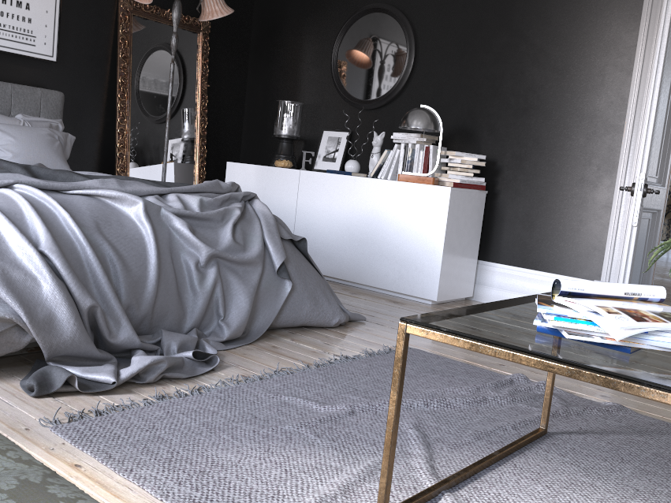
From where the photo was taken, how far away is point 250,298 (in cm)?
358

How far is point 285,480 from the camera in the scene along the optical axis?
80.2 inches

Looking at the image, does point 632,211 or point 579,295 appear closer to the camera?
point 579,295

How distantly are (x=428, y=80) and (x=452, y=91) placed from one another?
0.26 meters

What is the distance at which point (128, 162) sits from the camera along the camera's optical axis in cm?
613

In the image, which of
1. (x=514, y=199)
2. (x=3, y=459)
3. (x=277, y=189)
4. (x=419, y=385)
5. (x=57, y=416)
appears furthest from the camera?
(x=277, y=189)

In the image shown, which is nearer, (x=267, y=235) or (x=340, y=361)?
(x=340, y=361)

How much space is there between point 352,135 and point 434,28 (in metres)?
1.19

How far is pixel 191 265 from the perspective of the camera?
11.2 ft

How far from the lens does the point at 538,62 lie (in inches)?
207

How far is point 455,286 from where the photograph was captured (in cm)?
530

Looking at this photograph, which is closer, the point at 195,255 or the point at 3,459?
the point at 3,459

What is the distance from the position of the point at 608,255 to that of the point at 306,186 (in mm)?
2448

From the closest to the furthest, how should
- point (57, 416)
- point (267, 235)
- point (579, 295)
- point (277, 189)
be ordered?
point (579, 295) < point (57, 416) < point (267, 235) < point (277, 189)

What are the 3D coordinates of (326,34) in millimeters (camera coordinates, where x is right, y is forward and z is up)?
(-89, 6569, 2039)

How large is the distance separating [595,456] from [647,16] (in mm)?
3459

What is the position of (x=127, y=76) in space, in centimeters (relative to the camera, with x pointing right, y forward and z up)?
(-180, 608, 151)

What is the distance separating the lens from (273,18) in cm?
699

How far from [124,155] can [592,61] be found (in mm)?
3867

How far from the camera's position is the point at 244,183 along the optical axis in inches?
251

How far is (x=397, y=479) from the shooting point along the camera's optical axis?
6.97 feet

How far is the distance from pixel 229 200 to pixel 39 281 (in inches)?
54.8

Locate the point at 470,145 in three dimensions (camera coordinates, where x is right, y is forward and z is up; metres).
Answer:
(1.09, 5.64, 0.86)
